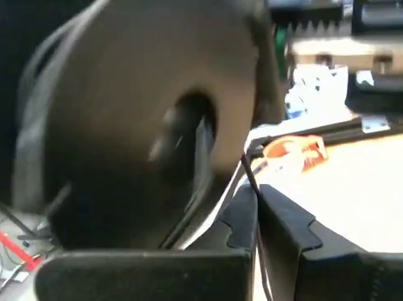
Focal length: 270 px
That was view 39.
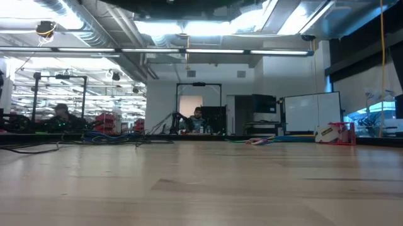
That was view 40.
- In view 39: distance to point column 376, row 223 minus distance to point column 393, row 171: -5.5 cm
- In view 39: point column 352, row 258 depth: 3.4 cm
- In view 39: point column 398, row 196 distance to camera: 37.9 cm
